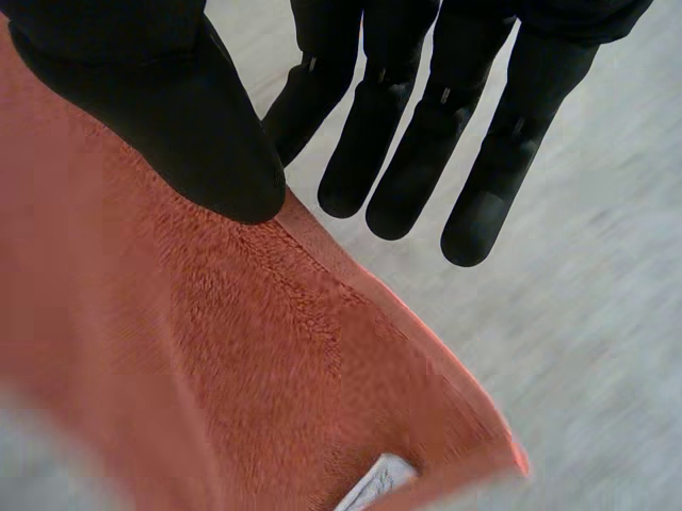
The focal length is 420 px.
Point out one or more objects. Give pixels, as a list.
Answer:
- small white label (376, 484)

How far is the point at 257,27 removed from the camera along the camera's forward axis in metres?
0.638

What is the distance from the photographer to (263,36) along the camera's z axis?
63.5cm
